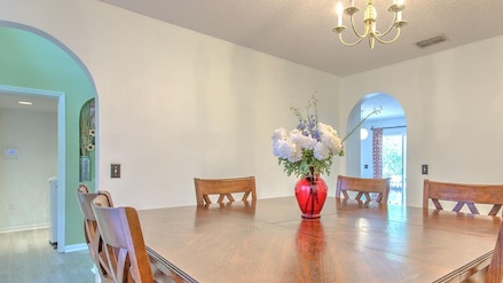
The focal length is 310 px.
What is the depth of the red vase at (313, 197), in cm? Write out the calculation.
Opposite edges: (310, 176), (310, 218)
Real size: about 20.7 cm
Apparent size = 218 - 176 = 42 px
Depth = focal length * real size / apparent size = 310 * 20.7 / 42 = 152.8 cm
